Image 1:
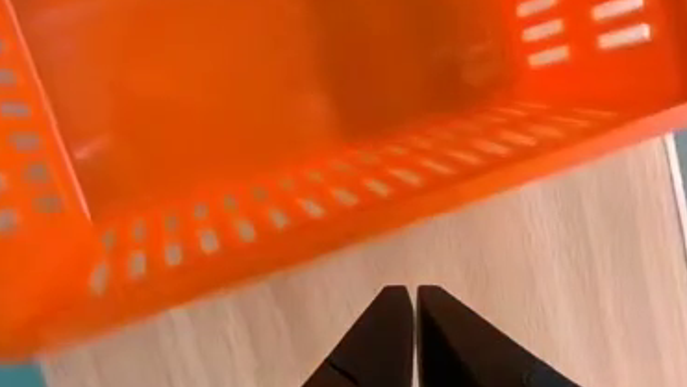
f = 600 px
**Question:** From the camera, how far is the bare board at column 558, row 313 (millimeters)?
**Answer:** About 186 mm.

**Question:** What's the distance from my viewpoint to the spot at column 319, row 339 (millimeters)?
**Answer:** About 167 mm.

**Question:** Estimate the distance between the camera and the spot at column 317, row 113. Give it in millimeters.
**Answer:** About 171 mm.

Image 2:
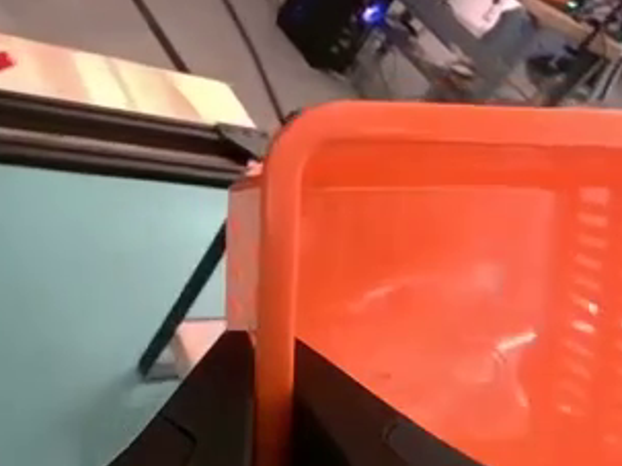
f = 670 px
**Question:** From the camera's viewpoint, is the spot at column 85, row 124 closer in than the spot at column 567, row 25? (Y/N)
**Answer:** Y.

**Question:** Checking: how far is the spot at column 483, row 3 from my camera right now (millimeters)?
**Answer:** About 3127 mm.

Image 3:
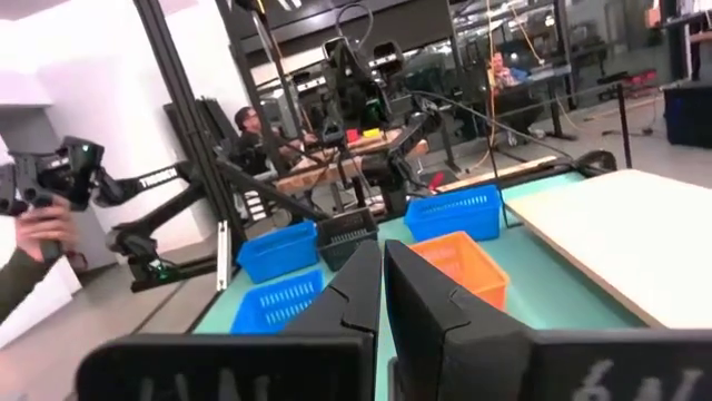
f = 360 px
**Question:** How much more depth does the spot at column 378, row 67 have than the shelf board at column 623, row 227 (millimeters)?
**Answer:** About 197 mm.

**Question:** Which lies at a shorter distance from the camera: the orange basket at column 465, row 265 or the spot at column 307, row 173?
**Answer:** The orange basket at column 465, row 265.

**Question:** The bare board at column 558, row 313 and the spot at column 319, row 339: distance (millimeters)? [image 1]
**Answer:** About 76 mm.

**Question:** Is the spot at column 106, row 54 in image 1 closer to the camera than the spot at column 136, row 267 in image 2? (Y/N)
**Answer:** Y.

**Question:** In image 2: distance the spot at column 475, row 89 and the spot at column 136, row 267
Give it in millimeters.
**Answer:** About 2802 mm.

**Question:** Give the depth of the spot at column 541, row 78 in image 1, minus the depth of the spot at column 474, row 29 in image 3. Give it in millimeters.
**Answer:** -3316 mm.

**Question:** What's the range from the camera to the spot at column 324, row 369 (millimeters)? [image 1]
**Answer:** About 73 mm.

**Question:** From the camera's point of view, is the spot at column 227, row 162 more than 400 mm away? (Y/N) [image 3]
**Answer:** Y.

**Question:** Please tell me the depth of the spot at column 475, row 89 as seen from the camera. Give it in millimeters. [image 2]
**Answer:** About 3016 mm.

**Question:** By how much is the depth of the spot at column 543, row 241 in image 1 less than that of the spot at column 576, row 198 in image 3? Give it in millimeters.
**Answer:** 320 mm.

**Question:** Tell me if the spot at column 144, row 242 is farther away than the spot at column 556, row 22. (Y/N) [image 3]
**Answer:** N.

